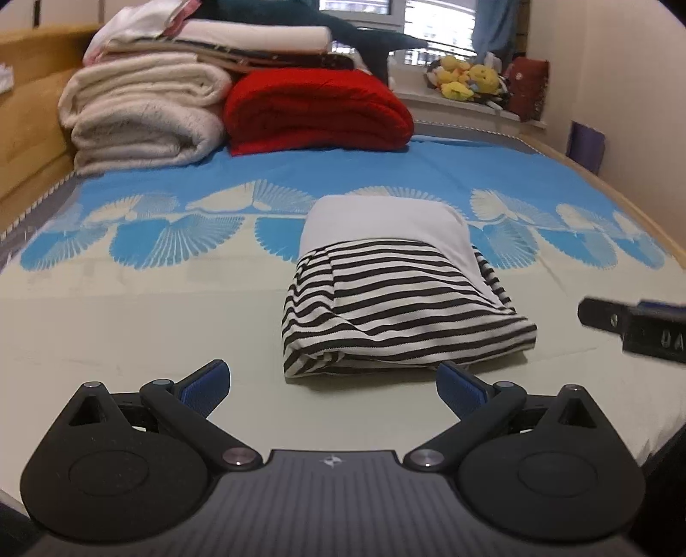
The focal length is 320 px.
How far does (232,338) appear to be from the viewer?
0.357m

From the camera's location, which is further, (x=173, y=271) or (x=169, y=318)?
(x=173, y=271)

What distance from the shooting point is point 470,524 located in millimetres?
39

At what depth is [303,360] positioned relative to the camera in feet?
0.968

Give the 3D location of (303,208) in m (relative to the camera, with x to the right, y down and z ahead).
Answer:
(-0.063, -0.156, 0.614)

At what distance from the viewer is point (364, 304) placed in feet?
1.029

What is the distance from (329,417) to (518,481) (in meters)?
0.259

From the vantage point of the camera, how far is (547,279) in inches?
18.47

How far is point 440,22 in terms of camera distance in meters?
1.576

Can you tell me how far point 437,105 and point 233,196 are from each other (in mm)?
1153

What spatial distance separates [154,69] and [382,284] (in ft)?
3.137

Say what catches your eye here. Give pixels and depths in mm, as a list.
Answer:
- small black-and-white striped garment [399,313]: 311 mm
- red blanket [317,112]: 817 mm

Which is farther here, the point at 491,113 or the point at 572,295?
the point at 491,113

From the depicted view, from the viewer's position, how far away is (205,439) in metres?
0.064

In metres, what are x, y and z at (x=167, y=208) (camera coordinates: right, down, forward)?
(-0.362, -0.171, 0.607)

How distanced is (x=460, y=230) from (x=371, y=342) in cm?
23.2

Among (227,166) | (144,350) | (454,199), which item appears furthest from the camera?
(227,166)

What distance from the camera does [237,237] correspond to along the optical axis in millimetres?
525
